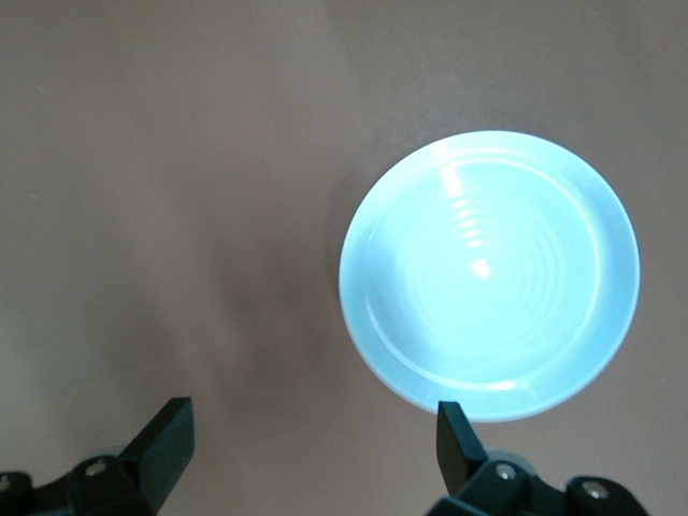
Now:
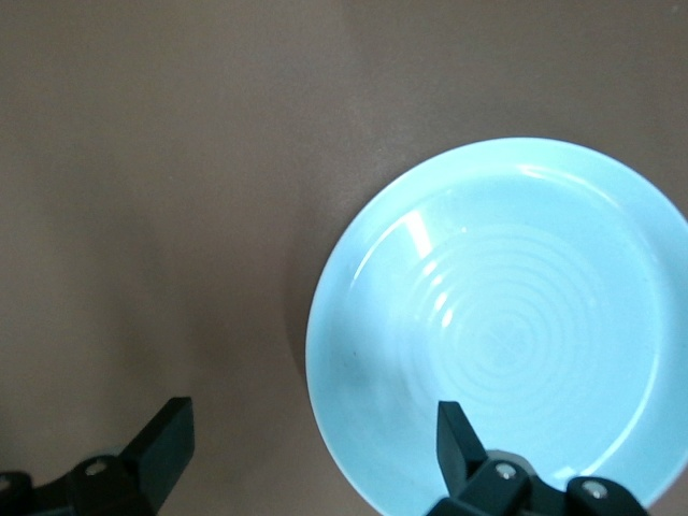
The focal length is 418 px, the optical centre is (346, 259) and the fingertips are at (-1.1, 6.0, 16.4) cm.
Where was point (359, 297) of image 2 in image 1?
[376, 247]
